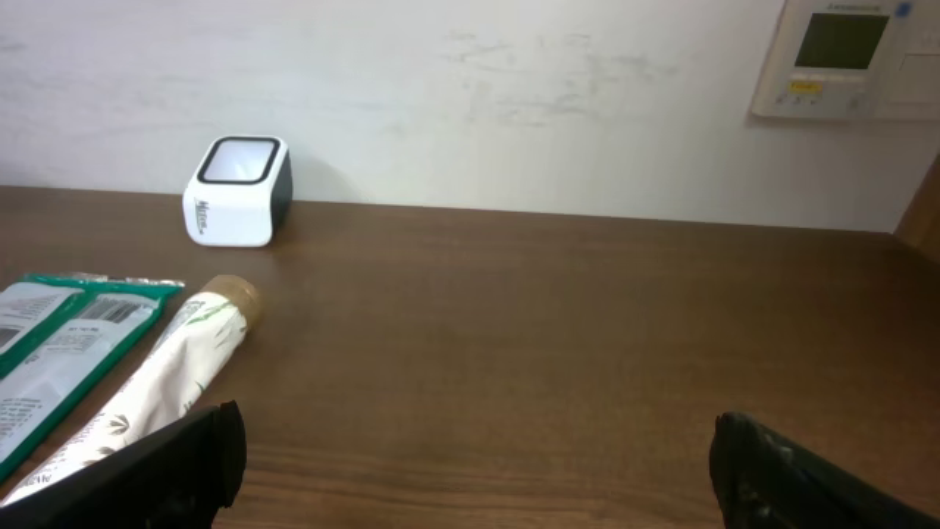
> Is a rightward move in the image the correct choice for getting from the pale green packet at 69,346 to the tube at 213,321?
yes
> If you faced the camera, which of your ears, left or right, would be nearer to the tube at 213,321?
right
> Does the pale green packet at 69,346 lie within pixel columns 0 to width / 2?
yes
